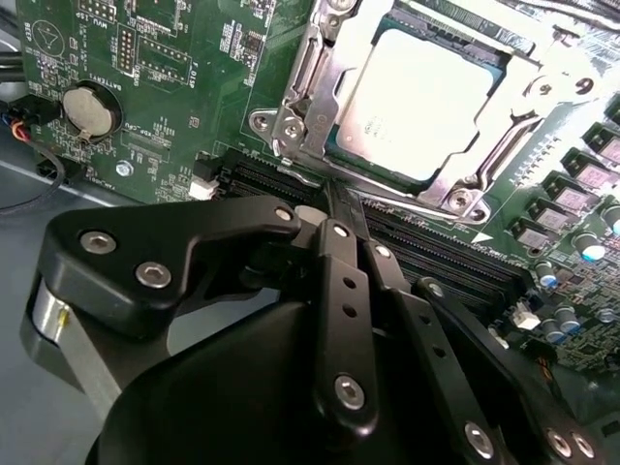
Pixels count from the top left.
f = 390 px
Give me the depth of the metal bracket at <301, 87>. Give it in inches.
It's about 5.2 inches away.

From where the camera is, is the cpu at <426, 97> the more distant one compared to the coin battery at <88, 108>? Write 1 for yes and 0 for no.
0

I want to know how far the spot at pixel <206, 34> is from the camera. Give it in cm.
13.3 centimeters.

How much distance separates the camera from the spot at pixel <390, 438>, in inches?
Approximately 2.7 inches.

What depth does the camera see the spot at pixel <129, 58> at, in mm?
143 millimeters from the camera.

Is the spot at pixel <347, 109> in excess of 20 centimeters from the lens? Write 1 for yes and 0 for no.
0

